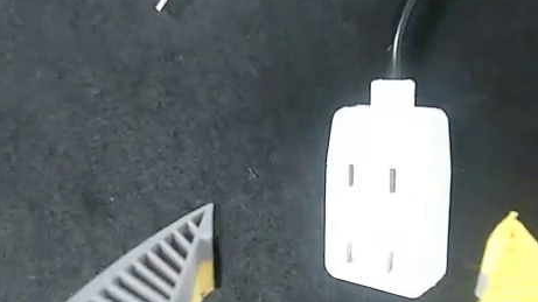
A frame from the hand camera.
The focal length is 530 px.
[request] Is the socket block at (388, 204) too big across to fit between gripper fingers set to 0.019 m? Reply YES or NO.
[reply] YES
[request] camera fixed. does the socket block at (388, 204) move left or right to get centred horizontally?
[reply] left
